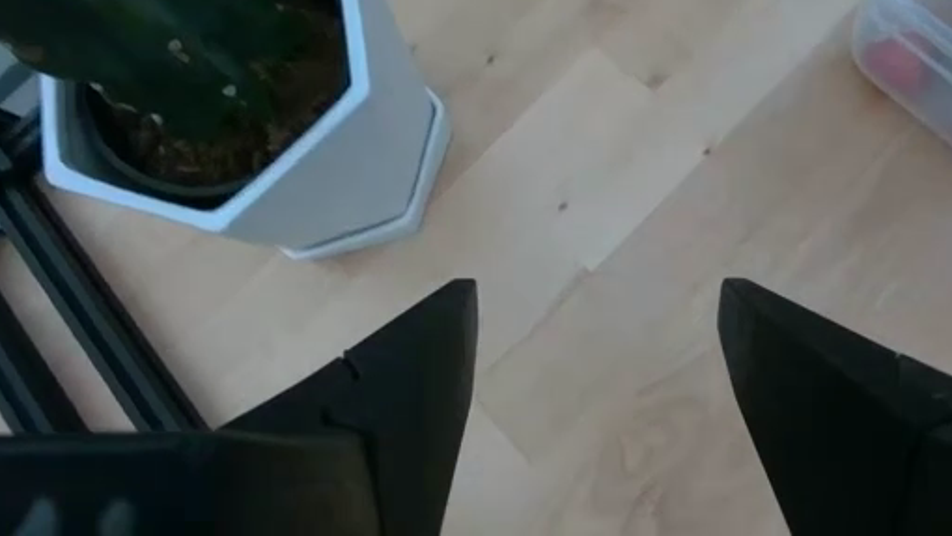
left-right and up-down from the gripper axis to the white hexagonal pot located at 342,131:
86 mm left, 5 mm up
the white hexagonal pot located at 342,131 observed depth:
222 mm
